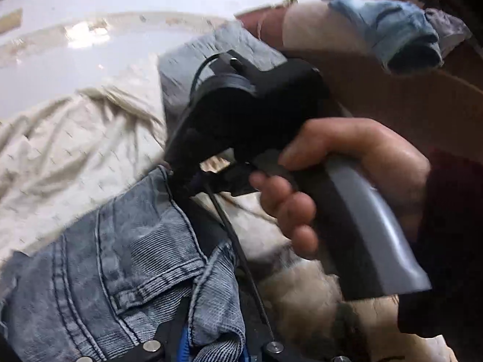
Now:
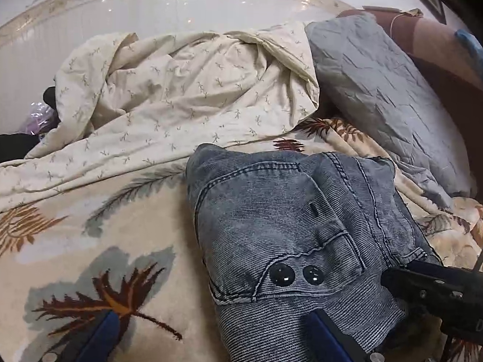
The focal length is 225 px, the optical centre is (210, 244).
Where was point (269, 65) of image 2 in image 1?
[114, 117]
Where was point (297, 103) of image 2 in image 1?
[141, 151]
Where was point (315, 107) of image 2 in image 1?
[161, 148]
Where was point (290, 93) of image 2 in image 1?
[136, 141]
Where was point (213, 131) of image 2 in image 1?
[55, 212]
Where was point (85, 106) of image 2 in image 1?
out of view
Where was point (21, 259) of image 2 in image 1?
out of view
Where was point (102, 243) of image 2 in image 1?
out of view
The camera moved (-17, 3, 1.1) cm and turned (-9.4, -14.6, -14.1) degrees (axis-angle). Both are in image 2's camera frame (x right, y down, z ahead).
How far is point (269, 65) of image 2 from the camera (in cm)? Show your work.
In image 1: (114, 117)
Lens distortion: too large to triangulate
Estimated depth ≈ 40.5 cm
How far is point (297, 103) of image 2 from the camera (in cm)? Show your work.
In image 1: (141, 151)
Lens distortion: too large to triangulate
Estimated depth ≈ 39.4 cm
